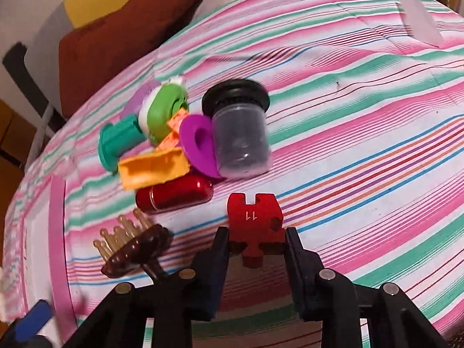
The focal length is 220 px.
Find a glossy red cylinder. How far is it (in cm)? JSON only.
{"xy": [175, 197], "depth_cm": 16.6}
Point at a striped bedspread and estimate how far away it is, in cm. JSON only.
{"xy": [379, 148], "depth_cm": 15.4}
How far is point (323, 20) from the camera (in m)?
0.246
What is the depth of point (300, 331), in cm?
11.6
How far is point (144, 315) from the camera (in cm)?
6.0
